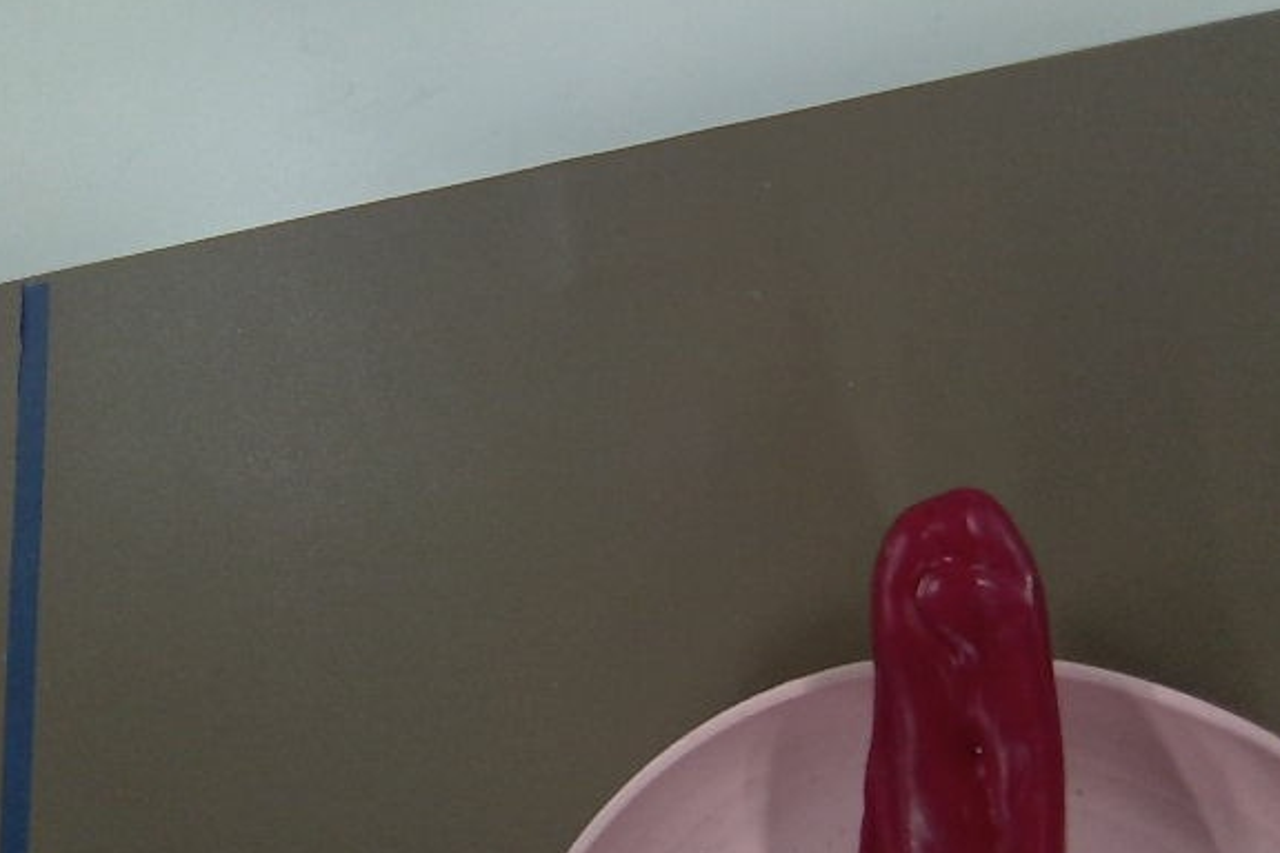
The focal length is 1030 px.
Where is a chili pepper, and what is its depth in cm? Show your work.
Position in the image: (965, 760)
Edge pixels: (869, 753), (1060, 742)
Size in pixels = sqrt((1060 - 869)**2 + (753 - 742)**2) = 191 px
Physical size ~ 3.2 cm
Distance from the camera = focal length * physical size / size in pixels = 1030 * 3.2 / 191 = 17.3 cm
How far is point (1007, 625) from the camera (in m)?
0.176
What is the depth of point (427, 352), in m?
0.277
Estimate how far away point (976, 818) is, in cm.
17.1
